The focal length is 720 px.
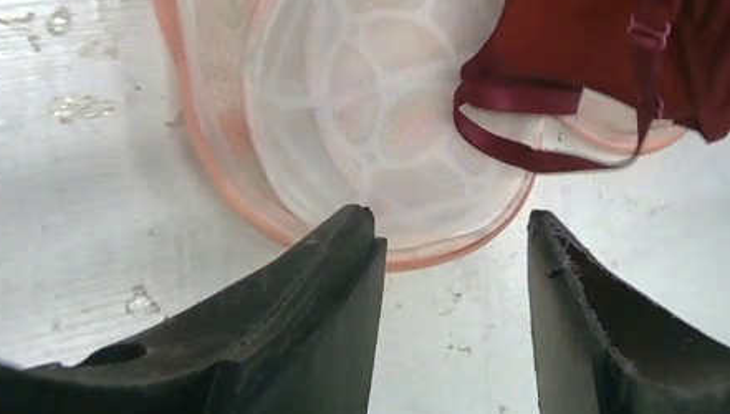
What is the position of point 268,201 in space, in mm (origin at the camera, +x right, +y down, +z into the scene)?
(-37, -3, 294)

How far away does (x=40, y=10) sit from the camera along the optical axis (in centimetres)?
27.5

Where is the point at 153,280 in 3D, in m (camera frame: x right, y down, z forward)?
(-0.083, 0.029, 0.305)

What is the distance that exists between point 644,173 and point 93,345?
305 mm

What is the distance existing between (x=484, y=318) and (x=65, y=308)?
0.195 metres

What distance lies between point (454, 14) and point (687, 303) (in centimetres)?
25.4

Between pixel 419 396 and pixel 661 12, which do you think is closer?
pixel 661 12

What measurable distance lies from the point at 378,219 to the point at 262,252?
0.169ft

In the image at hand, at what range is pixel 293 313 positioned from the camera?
9.2cm

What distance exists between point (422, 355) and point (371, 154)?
0.350 feet

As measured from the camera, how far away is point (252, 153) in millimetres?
291

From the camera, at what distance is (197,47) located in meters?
0.278

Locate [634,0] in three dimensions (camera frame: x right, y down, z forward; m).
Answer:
(0.091, -0.069, 0.227)

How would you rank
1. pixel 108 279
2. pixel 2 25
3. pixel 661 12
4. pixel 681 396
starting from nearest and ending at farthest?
pixel 681 396 → pixel 661 12 → pixel 2 25 → pixel 108 279

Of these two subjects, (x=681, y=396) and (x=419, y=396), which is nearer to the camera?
(x=681, y=396)

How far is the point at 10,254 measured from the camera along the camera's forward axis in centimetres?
28.3

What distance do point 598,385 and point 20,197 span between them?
262 millimetres

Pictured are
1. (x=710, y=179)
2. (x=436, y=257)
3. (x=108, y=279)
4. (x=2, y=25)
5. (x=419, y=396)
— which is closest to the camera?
(x=2, y=25)

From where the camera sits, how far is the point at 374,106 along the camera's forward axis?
0.329 m

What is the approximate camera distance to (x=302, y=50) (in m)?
0.305

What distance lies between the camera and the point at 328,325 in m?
0.104

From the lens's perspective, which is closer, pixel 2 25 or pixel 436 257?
pixel 2 25

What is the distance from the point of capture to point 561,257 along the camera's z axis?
10.8 centimetres
